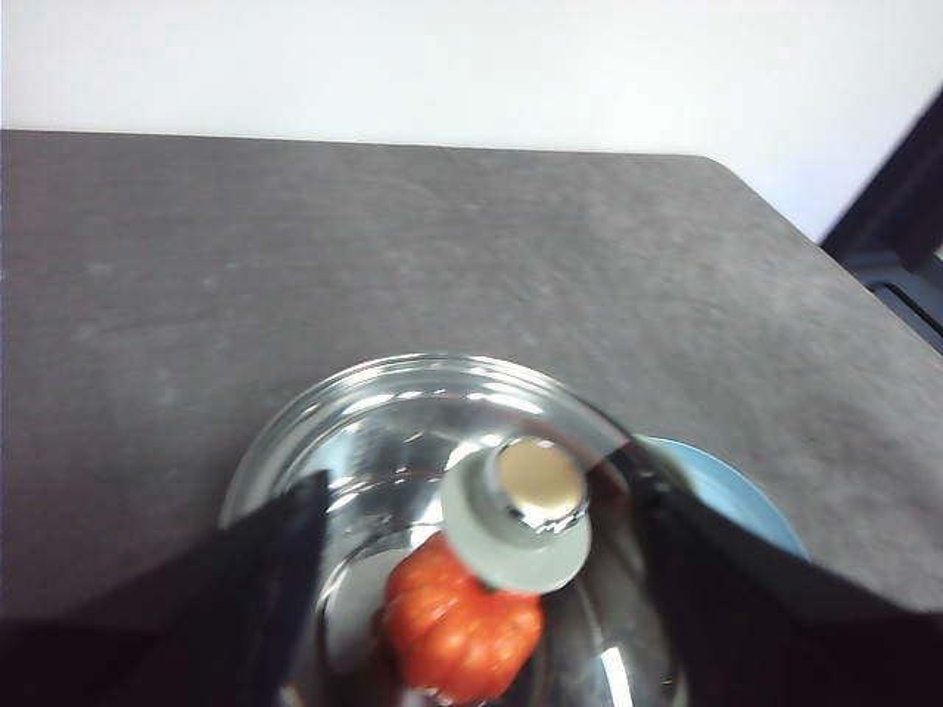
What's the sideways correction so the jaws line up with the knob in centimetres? right 1.4
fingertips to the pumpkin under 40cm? yep
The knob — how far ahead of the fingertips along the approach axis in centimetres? 10.5
